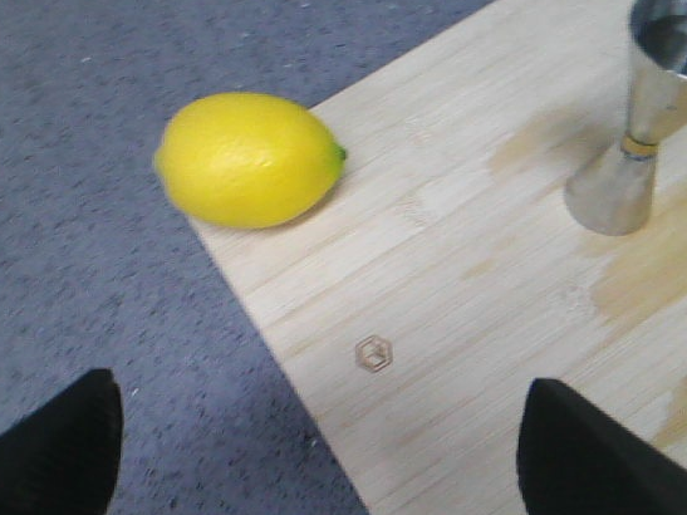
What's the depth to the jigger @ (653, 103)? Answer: 22.8 cm
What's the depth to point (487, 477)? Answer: 26.2 cm
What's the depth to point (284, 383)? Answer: 30.2 cm
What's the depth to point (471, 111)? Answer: 33.9 cm
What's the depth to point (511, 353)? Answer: 28.2 cm
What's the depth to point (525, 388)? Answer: 27.6 cm
